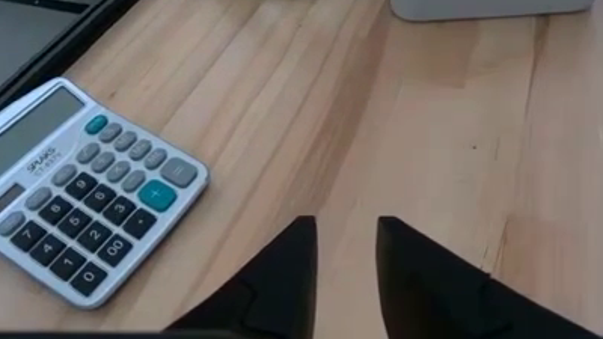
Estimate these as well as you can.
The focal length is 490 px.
(1) Give the lateral move that would center the gripper on the calculator located at [68, 186]. Measure in mm. A rough figure will do.
Solution: 170 mm to the left
(2) How far is it, along the gripper's heading, from the fingertips to the calculator located at [68, 186]? Measure in mm. A rough figure will do.
Solution: approx. 198 mm
